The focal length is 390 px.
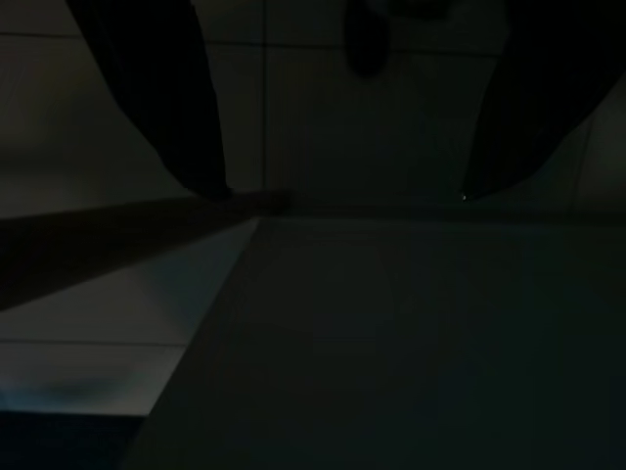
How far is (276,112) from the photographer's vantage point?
2.037 feet

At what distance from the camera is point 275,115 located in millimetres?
622

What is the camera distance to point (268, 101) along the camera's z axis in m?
0.616

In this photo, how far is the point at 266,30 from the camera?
589mm

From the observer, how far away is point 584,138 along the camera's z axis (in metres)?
0.633

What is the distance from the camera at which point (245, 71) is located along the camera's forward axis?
23.81 inches

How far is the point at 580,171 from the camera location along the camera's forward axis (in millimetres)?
647

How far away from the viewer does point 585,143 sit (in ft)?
2.083
